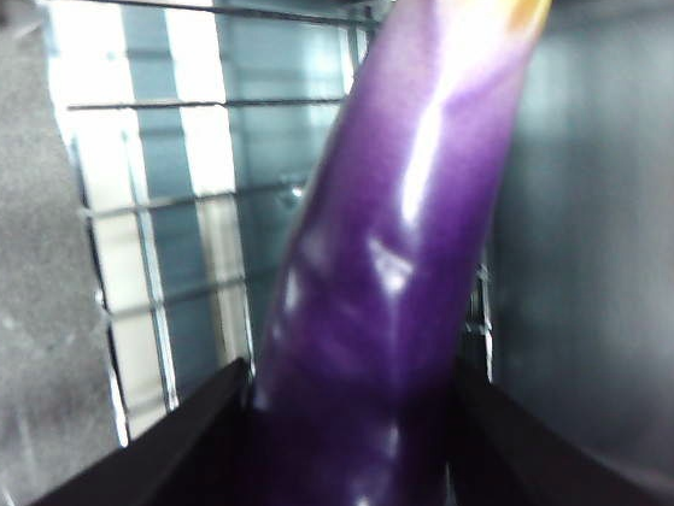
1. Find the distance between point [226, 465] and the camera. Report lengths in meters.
Around 0.100m
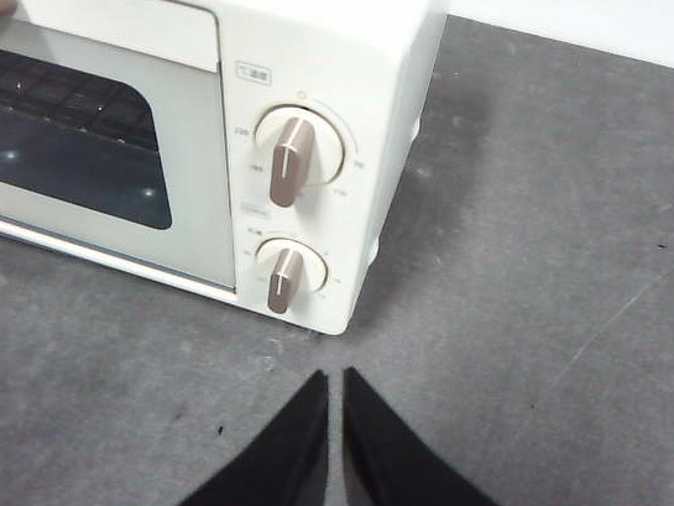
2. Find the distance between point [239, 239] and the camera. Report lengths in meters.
Around 0.270m
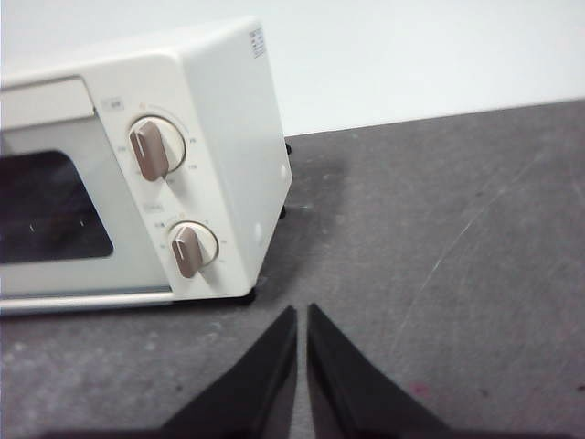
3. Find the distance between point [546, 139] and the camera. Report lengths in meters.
Around 0.535m
